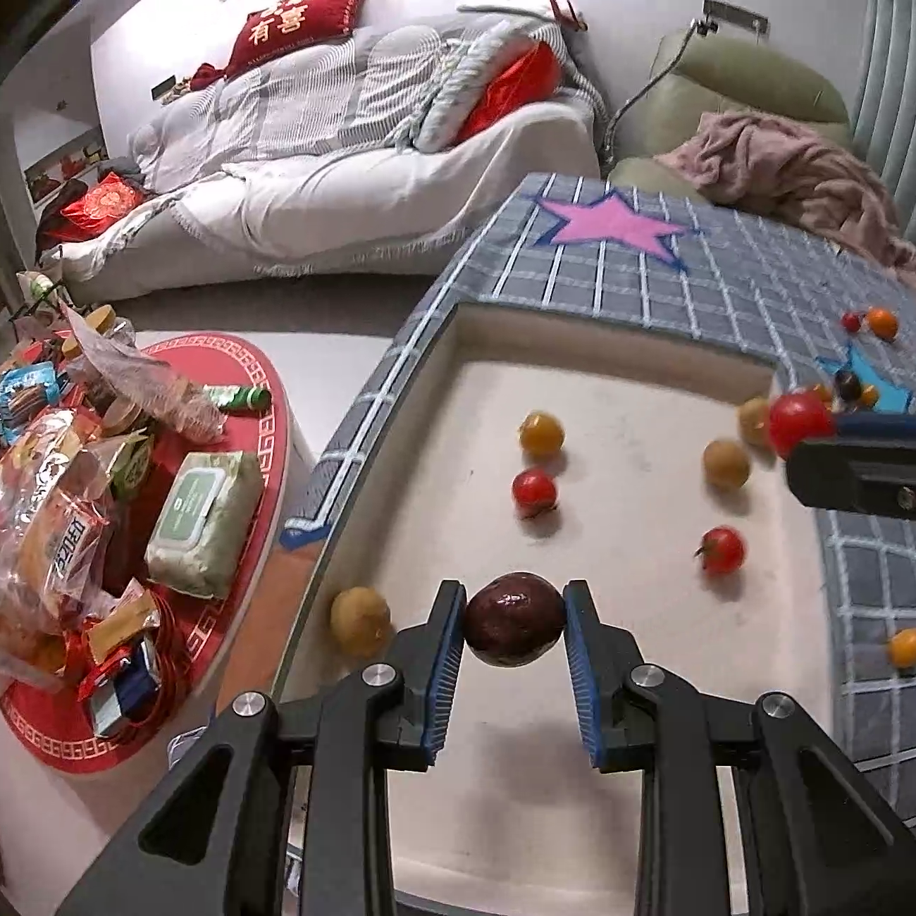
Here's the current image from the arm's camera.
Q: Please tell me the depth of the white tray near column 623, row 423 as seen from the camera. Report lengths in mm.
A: 233 millimeters or so.
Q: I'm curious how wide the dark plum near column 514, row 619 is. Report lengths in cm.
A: About 2.7 centimeters across.
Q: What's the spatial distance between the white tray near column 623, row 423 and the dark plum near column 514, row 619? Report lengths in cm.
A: Looks like 15.8 centimeters.
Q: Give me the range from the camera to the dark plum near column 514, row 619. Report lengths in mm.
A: Close to 103 millimeters.
